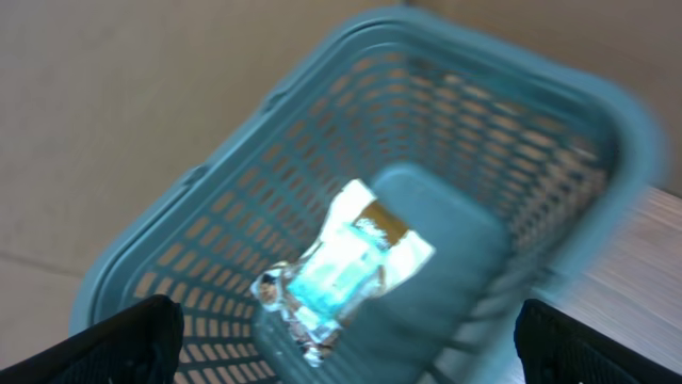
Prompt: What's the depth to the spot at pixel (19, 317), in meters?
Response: 0.397 m or so.

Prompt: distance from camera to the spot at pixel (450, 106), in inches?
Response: 15.2 in, roughly.

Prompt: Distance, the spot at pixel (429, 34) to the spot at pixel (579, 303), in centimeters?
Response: Around 39.1 cm.

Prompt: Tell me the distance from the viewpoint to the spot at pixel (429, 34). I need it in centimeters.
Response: Roughly 32.9 cm.

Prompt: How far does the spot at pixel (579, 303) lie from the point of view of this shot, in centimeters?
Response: It's roughly 44.9 cm from the lens.

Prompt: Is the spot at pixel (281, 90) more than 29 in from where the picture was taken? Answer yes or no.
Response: no

